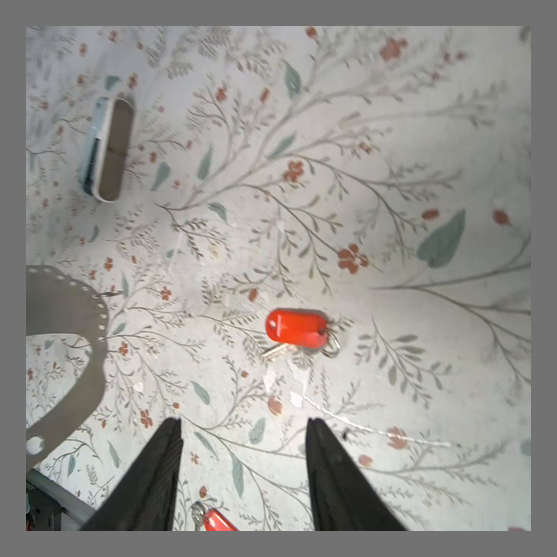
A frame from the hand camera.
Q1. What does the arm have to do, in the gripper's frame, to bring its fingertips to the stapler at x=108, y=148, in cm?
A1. 14.3 cm left; 6.1 cm up; 27.1 cm forward

